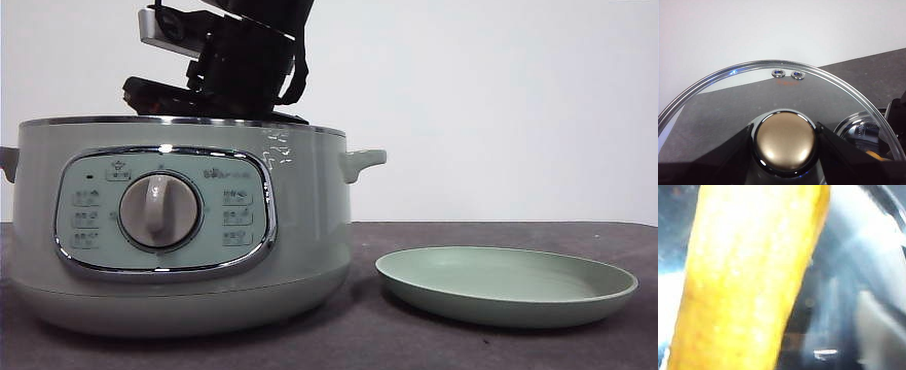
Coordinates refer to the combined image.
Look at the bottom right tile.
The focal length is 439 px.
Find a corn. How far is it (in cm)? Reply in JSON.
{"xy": [754, 306], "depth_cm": 11.7}
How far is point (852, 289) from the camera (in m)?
0.18
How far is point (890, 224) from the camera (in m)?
0.18
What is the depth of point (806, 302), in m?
0.18
